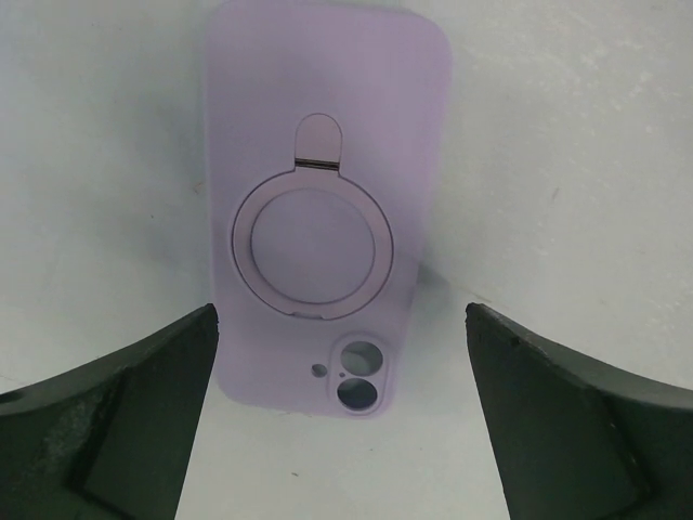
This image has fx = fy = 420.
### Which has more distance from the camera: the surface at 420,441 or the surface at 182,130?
the surface at 420,441

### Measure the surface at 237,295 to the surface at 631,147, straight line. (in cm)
14.2 cm

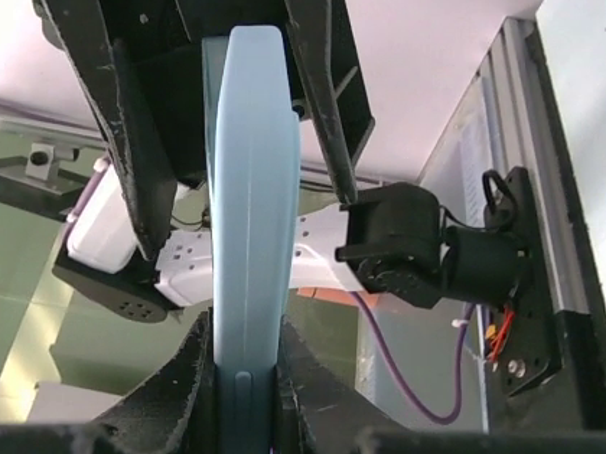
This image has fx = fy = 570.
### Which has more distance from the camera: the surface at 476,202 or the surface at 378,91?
the surface at 378,91

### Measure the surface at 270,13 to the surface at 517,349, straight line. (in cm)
34.8 cm

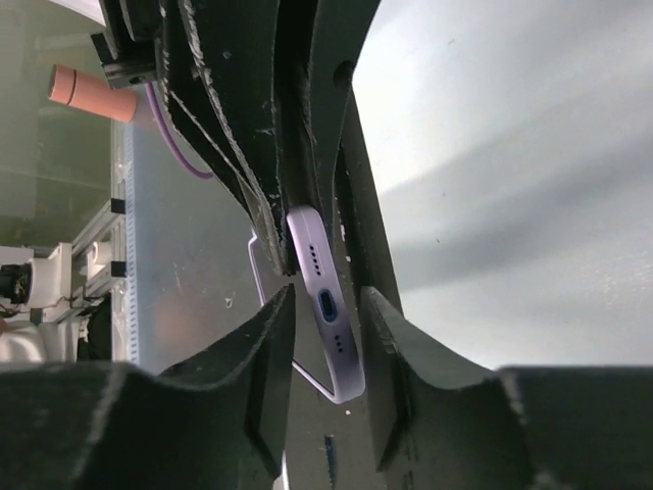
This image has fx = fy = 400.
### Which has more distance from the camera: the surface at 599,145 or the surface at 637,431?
the surface at 599,145

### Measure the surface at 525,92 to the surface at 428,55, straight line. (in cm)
9.3 cm

